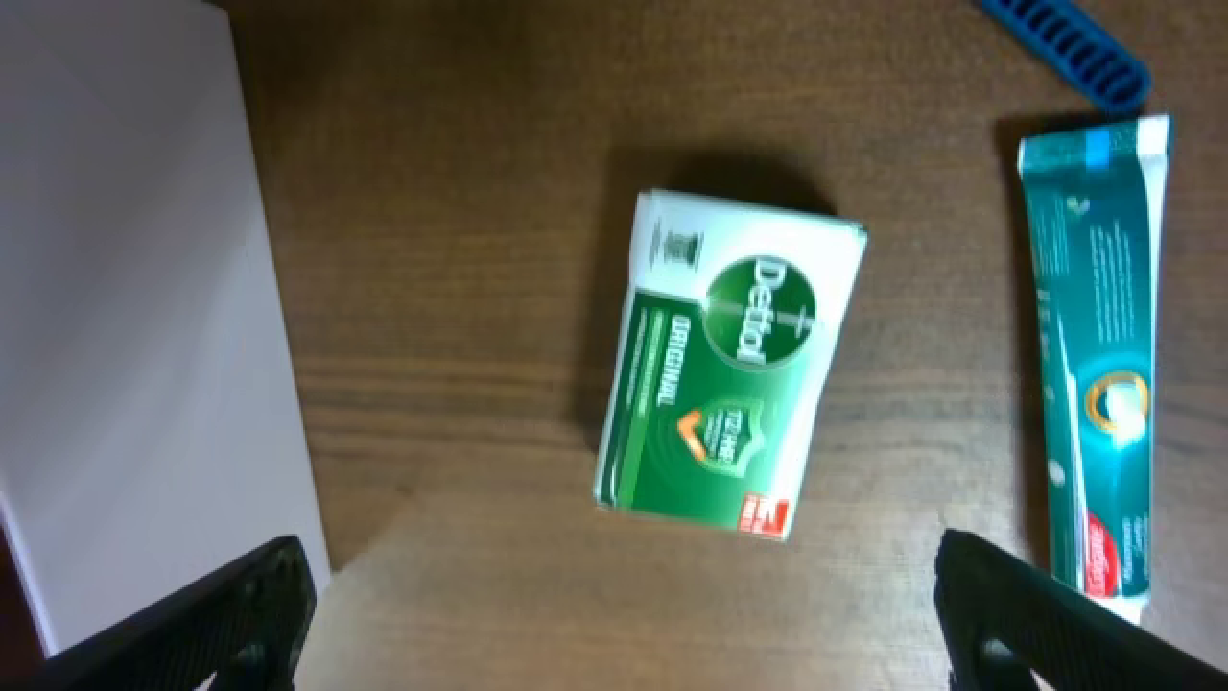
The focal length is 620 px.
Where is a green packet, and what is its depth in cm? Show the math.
Position in the image: (743, 267)
Opposite edges: (700, 521), (755, 205)
Span in pixels = sqrt((755 - 700)^2 + (521 - 205)^2) = 321 px
Actual span: about 8.6 cm
Distance = focal length * actual span / span in pixels = 620 * 8.6 / 321 = 16.6 cm
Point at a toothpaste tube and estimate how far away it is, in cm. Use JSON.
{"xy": [1094, 171], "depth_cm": 15.4}
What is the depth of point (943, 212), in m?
0.170
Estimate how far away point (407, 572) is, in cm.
22.2
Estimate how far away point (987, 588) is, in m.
0.082
